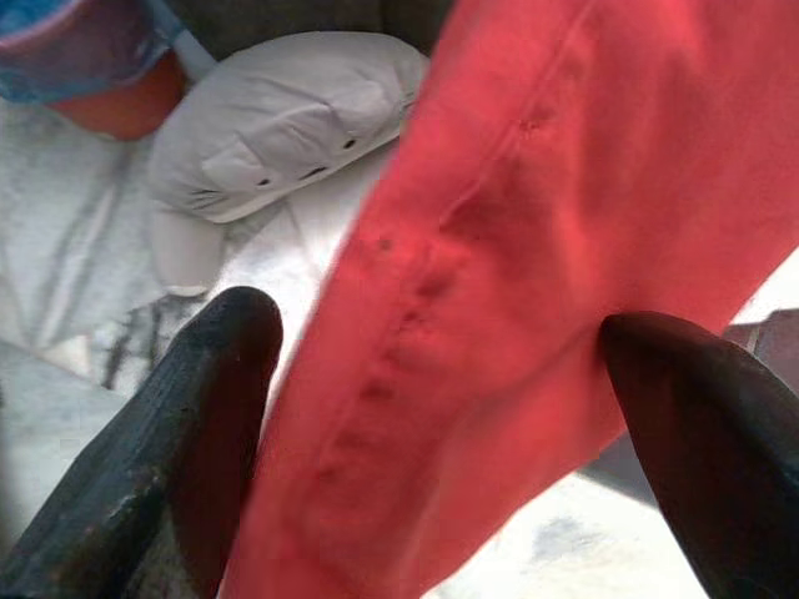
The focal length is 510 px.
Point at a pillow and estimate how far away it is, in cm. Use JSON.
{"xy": [295, 106], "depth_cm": 54.0}
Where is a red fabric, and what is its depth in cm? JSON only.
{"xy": [594, 165], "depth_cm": 7.7}
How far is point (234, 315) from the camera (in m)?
0.076
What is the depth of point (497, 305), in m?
0.078
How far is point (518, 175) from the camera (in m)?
0.069
